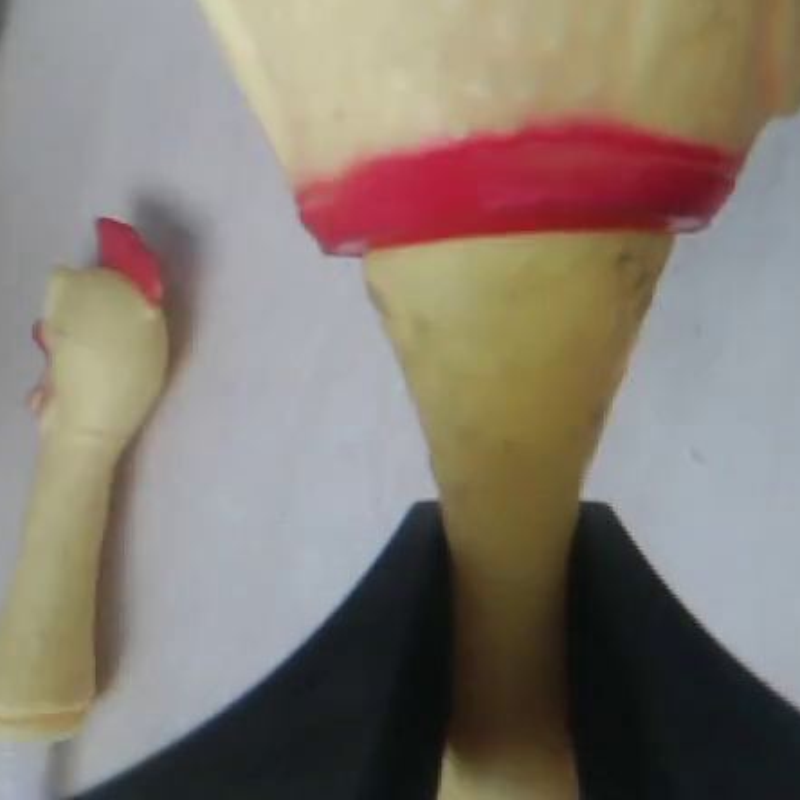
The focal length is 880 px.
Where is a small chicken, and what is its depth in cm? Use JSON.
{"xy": [100, 332], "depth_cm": 29.3}
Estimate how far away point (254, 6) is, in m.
0.095
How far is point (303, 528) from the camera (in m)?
0.303
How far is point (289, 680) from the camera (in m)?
0.075
